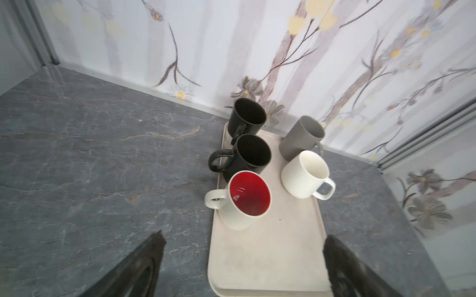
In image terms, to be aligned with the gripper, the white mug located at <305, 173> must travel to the left.
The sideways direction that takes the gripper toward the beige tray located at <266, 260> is right.
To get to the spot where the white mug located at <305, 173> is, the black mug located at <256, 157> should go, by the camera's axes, 109 millimetres right, 35 millimetres down and 1 millimetre back.
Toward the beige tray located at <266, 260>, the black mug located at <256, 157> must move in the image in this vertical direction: down.
